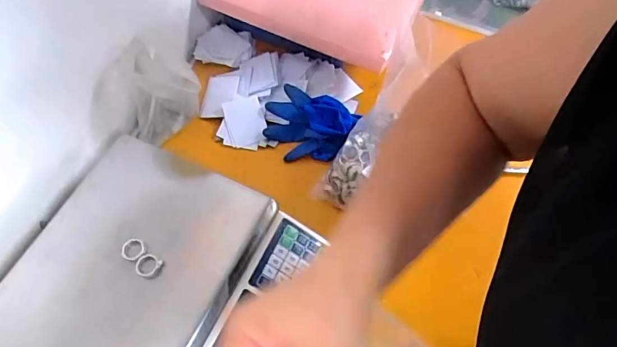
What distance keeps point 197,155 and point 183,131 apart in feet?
0.138

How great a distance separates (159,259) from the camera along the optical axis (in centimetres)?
46.3

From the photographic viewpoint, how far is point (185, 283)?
1.499 ft

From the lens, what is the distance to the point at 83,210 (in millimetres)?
502

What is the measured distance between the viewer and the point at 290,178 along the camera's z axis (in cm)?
63.7

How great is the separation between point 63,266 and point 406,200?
1.267 feet

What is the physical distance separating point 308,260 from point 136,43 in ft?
1.208

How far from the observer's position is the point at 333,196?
23.76 inches

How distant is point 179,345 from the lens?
43.7cm

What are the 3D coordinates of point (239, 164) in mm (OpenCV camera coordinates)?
(-103, -13, 651)

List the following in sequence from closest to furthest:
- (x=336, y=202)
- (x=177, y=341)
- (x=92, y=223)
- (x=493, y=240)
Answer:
(x=177, y=341)
(x=92, y=223)
(x=493, y=240)
(x=336, y=202)

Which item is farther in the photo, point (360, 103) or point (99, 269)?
point (360, 103)

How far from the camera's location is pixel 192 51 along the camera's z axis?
2.327 ft

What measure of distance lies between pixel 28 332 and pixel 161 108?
32.1cm

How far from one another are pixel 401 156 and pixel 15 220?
532 millimetres

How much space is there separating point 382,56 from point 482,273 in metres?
0.319

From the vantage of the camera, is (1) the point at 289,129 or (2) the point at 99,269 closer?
(2) the point at 99,269

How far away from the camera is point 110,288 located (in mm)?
454

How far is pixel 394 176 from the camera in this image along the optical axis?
287 millimetres

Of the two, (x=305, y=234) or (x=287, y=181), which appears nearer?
(x=305, y=234)

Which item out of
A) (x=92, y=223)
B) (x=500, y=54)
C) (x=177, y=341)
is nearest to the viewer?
(x=500, y=54)

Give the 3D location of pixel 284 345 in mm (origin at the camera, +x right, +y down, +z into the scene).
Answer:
(-13, 89, 224)

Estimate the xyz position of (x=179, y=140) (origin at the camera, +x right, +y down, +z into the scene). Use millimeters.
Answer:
(-190, -49, 642)
